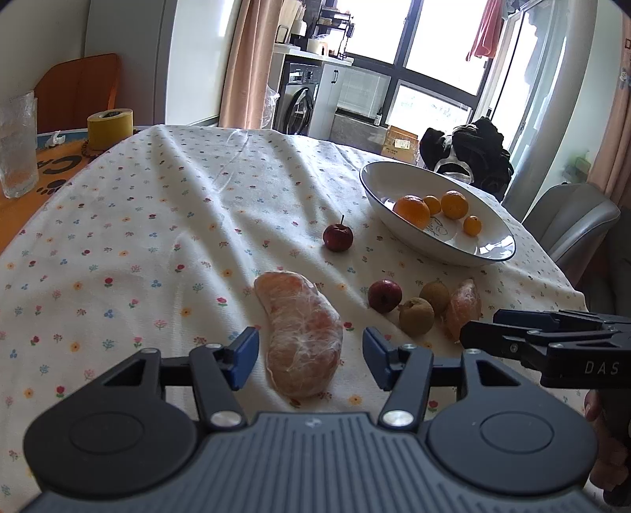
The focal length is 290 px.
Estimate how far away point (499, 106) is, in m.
1.586
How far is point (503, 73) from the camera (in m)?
1.475
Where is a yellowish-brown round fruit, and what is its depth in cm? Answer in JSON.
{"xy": [472, 225], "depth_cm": 32.9}
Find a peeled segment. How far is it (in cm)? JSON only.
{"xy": [305, 342], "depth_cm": 16.1}
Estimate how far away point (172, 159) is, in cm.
31.6
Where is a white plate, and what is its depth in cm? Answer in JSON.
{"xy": [426, 241], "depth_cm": 25.0}
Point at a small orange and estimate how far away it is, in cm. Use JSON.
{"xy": [413, 209], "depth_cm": 28.3}
